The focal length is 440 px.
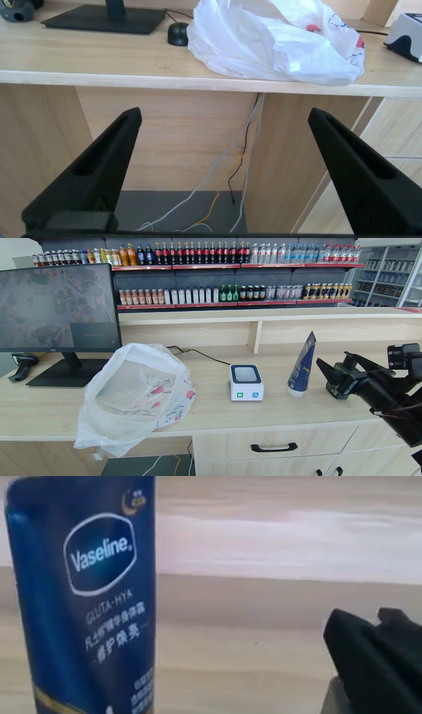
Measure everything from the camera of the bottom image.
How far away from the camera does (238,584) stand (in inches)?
23.45

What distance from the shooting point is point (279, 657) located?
441 mm

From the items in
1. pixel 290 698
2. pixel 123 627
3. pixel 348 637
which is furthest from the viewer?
pixel 290 698

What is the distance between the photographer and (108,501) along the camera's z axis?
0.526 ft

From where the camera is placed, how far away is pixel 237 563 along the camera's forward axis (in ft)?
2.007

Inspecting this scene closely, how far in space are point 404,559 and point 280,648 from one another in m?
0.254

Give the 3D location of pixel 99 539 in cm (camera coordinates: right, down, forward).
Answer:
(-4.0, -2.0, 15.9)

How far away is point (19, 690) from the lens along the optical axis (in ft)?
1.149

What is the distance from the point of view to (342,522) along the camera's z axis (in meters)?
0.594

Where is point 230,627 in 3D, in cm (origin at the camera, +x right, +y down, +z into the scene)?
(1.9, 3.6, 48.5)

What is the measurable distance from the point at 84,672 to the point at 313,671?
0.296m

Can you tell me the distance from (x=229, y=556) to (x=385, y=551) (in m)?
0.191

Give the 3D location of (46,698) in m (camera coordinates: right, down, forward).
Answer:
(-0.064, 0.040, 0.164)

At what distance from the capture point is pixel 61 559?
0.145 metres

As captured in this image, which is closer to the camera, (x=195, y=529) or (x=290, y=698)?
(x=290, y=698)

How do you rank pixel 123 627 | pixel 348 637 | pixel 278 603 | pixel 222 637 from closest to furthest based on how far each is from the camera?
pixel 348 637, pixel 123 627, pixel 222 637, pixel 278 603

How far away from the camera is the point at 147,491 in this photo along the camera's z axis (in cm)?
17.8

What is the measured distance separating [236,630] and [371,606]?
0.586 feet

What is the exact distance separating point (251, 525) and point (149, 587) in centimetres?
41.5

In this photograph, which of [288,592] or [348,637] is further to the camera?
[288,592]

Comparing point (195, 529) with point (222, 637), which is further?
point (195, 529)

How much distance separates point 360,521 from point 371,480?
0.048 m

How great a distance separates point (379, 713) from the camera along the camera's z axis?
3.94 inches
